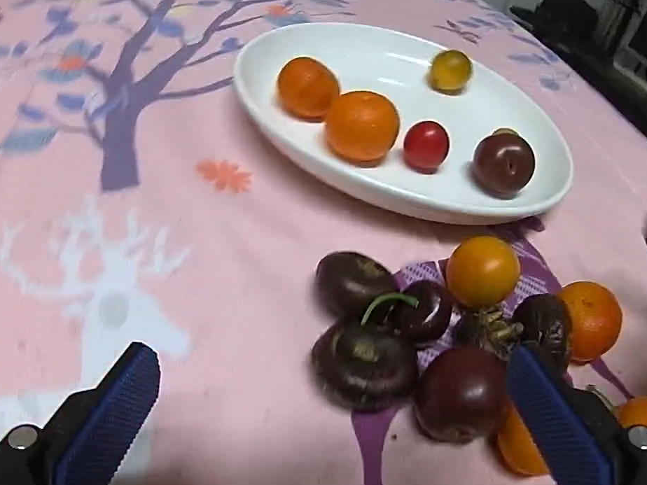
What's the minimum gripper opening that fits around the red tomato at x=424, y=146 (mm)? -> 28 millimeters
Where along the depth axis is the yellow fruit at x=451, y=71, counting from the camera (mm)? -> 349 millimeters
I want to know how far the dark plum at x=503, y=164 is from the red tomato at x=424, y=146. (Unit: mm) -> 51 millimeters
Of the pink patterned tablecloth at x=59, y=188 and the dark plum at x=503, y=164, which sits deeper in the scene? -> The dark plum
